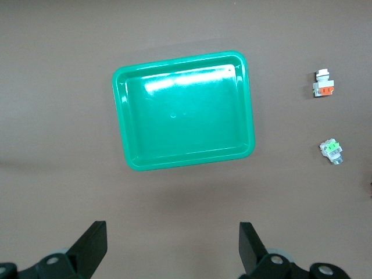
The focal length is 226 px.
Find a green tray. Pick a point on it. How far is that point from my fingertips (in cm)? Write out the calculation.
Where the fingertips would meet: pixel (173, 227), depth ≈ 16.4 cm
Green tray: pixel (183, 110), depth ≈ 58.2 cm
Forward = object depth - fingertip depth = 58.2 - 16.4 = 41.8 cm
Right of the fingertips ≈ -0.1 cm
Down from the fingertips ≈ -14.3 cm
Straight-line distance = √(forward² + right² + down²) = √(41.8² + (-0.1)² + (-14.3)²) = 44.2 cm
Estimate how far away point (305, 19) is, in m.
0.542
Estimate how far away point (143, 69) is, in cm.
55.3
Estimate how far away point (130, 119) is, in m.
0.585
